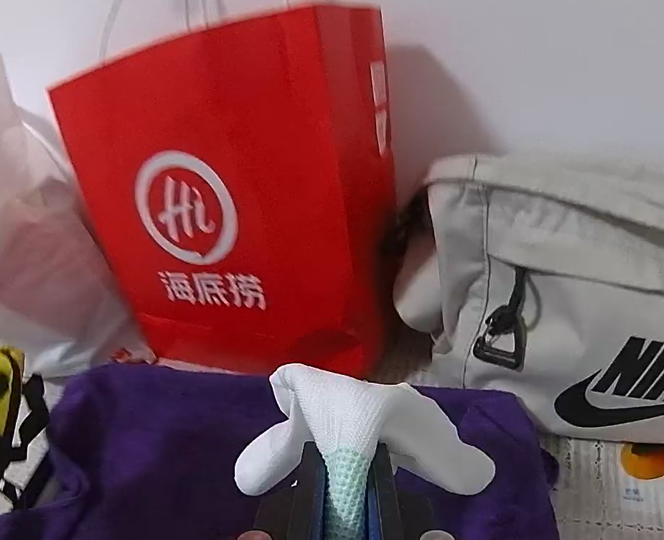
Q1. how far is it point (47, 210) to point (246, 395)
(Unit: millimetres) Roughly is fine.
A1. Somewhere around 266 millimeters.

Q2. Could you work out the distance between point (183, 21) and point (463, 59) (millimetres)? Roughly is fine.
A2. Close to 245 millimeters.

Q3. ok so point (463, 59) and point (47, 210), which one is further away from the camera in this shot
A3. It would be point (47, 210).

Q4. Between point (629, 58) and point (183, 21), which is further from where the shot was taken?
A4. Probably point (183, 21).

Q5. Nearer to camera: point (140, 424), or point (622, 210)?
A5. That's point (622, 210).

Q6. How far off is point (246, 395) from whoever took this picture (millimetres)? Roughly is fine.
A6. About 313 millimeters from the camera.

